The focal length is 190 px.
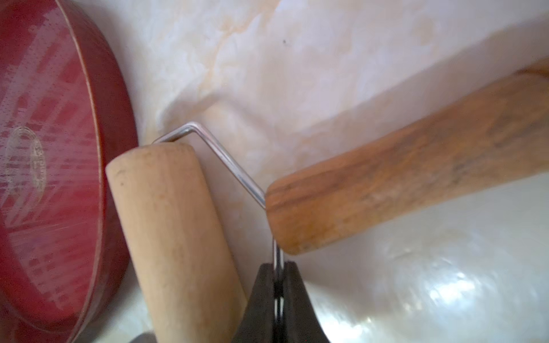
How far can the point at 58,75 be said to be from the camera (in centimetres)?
15.7

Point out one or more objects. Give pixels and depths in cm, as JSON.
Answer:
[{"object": "wooden roller", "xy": [175, 237], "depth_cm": 8.1}]

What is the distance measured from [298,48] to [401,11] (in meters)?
0.04

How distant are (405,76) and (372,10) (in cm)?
3.1

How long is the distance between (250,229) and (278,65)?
84mm

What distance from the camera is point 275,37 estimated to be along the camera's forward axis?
0.10 m

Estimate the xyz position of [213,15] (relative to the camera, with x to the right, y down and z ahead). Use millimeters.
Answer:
(-36, -83, 112)

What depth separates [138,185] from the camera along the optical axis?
0.267ft

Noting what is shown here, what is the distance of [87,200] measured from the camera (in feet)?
0.49

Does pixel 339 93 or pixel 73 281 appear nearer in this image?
pixel 339 93

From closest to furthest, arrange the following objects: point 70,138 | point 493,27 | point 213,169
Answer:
point 493,27
point 213,169
point 70,138

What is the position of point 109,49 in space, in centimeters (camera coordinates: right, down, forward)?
(-11.4, -7.6, 13.2)

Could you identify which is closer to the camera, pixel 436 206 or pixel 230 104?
pixel 436 206

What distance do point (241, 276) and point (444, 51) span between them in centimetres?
13.8

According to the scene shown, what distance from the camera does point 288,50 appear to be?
98mm

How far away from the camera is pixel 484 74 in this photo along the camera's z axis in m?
0.07

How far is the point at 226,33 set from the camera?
0.358 ft

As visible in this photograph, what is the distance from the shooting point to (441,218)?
7.9cm
